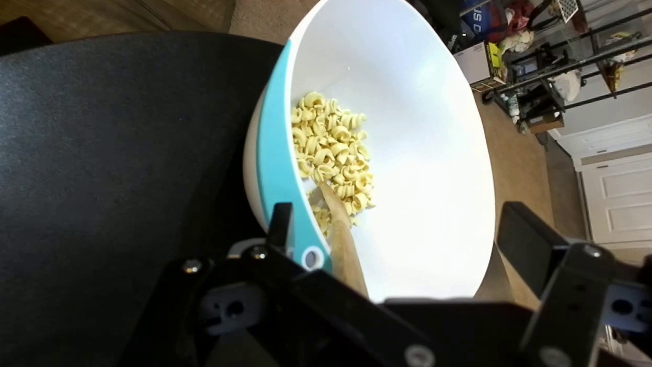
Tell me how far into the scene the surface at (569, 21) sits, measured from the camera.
The surface at (569, 21) sits about 2.143 m away.

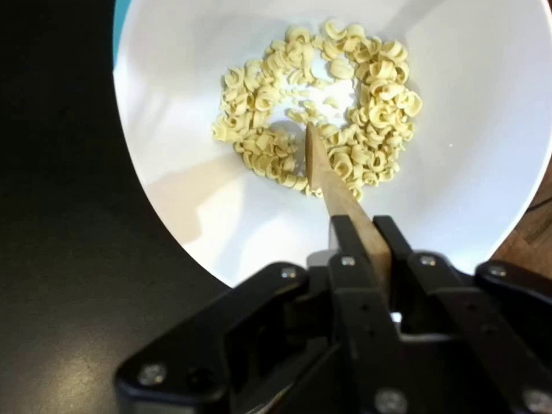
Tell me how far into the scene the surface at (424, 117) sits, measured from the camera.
The surface at (424, 117) sits about 0.352 m away.

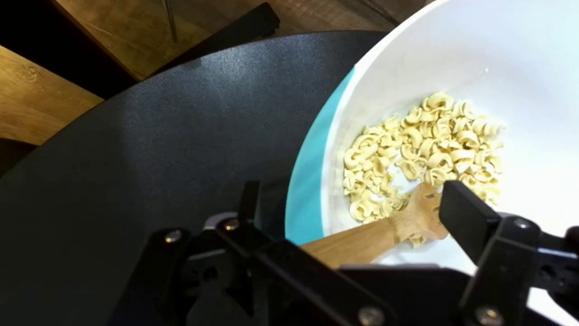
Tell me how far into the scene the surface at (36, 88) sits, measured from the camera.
The surface at (36, 88) sits about 1.023 m away.

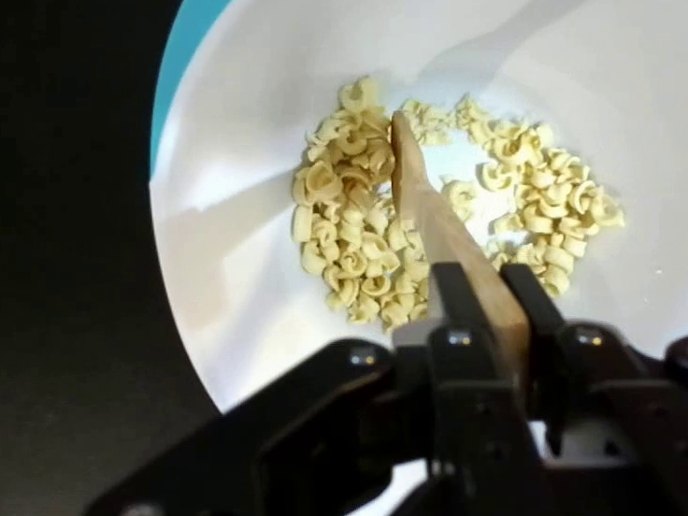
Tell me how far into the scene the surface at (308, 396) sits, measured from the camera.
The surface at (308, 396) sits about 0.110 m away.

